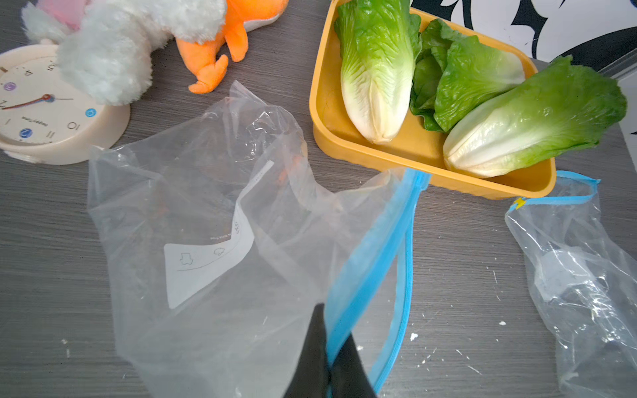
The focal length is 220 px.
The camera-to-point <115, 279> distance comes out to 0.231 metres.
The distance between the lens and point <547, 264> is 0.330 metres.
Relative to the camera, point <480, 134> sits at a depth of 0.298 metres.
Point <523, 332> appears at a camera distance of 0.308 metres.
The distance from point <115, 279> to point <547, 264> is 0.558 metres.
